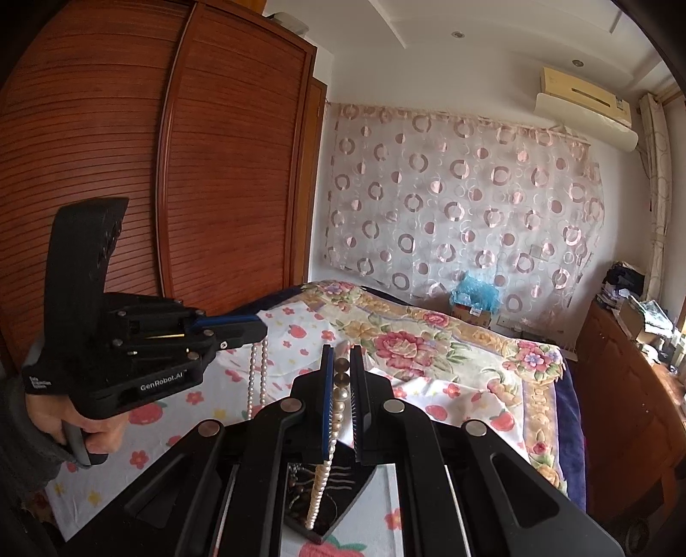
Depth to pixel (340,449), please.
30.5 centimeters.

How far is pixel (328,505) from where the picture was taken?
24.1 centimeters.

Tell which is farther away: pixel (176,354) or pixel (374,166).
Pixel (374,166).

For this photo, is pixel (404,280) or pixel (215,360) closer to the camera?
Pixel (215,360).

